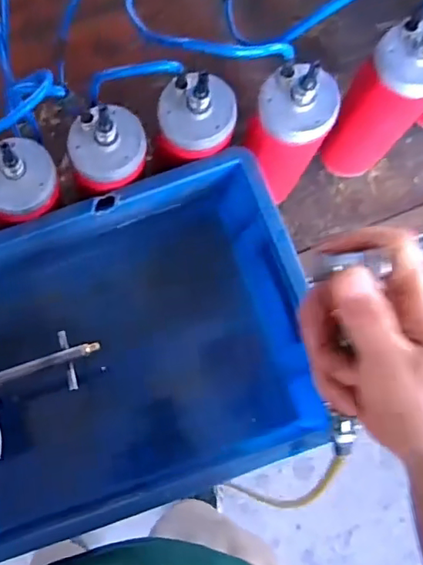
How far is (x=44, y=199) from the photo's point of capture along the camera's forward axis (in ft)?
1.683

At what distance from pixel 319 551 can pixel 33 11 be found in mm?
1288

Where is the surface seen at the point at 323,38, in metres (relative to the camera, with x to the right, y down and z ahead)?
(0.127, -0.299, 0.774)

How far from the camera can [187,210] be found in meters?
0.643

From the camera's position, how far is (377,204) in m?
0.738

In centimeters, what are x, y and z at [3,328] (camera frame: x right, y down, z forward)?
(-25.0, 5.5, 60.7)

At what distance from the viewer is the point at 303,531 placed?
4.431ft

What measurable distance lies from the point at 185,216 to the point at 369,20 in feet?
1.280

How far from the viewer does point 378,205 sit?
737mm

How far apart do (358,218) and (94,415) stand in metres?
0.407

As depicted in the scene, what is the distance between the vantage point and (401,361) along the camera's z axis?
33.4 cm

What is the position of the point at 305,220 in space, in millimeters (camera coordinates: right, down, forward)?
(104, -70, 713)

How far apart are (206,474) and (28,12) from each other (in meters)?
0.647

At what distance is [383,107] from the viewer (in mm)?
636

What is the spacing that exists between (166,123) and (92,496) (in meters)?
0.428

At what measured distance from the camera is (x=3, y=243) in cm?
51.0

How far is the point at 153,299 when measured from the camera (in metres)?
0.658
